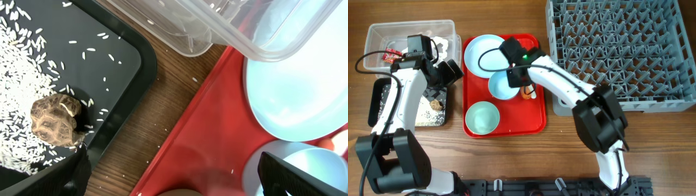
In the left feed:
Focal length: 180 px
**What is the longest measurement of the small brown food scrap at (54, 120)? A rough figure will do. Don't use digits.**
Forty-four millimetres.

